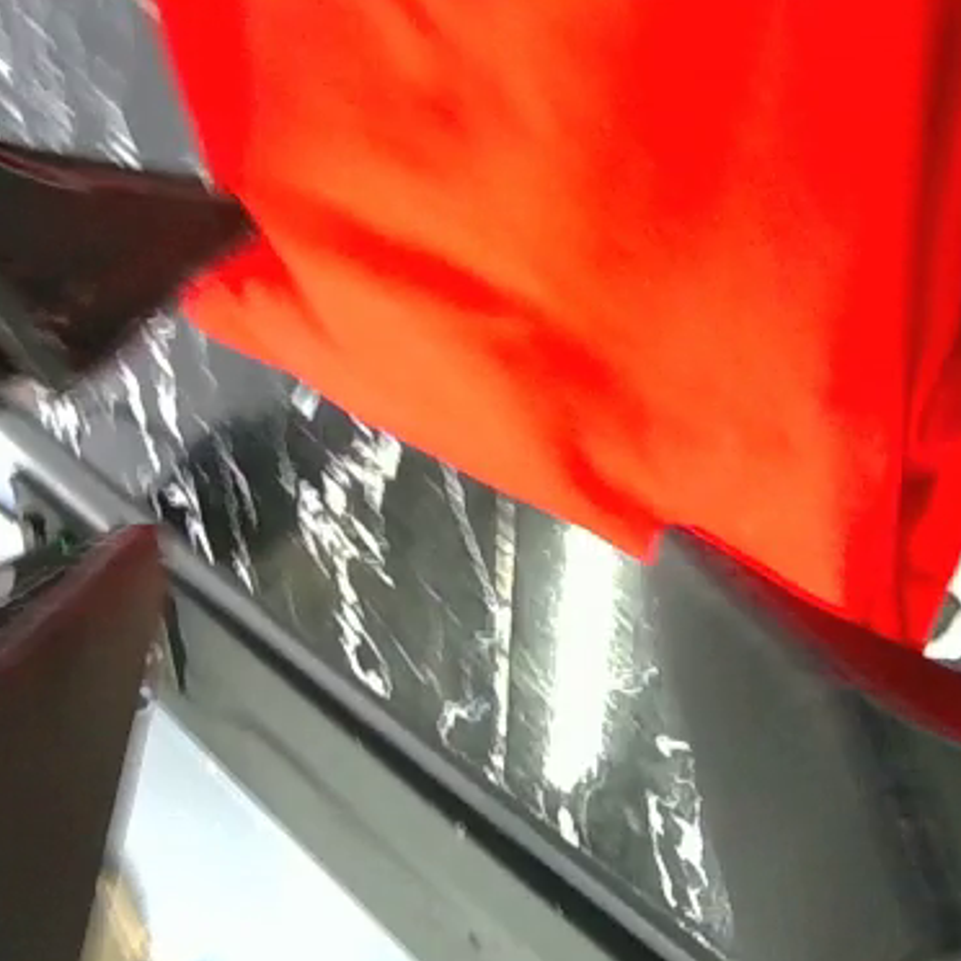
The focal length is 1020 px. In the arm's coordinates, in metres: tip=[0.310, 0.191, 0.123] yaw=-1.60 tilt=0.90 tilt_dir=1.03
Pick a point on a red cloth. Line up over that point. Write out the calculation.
Red cloth: pixel (660, 122)
Where the gripper would land: (724, 373)
Error right in the picture: about -0.021 m
Error up in the picture: about 0.046 m
Picture right, in the arm's axes = (cos(yaw), sin(yaw)) = (cos(-1.60), sin(-1.60)) = (-0.029, -1.000)
Picture up, in the arm's axes = (-sin(yaw), cos(yaw)) = (1.000, -0.029)
Move = error right * picture right + error up * picture up = -0.021 * (-0.029, -1.000) + 0.046 * (1.000, -0.029) = (0.047, 0.020) m
Goal = tip + move = (0.310, 0.191) + (0.047, 0.020) = (0.357, 0.211) m
Distance to move = sqrt(0.047^2 + 0.020^2) = 0.051 m
Lined up to begin with (within 0.02 m)? 0.051 >= 0.02, so no
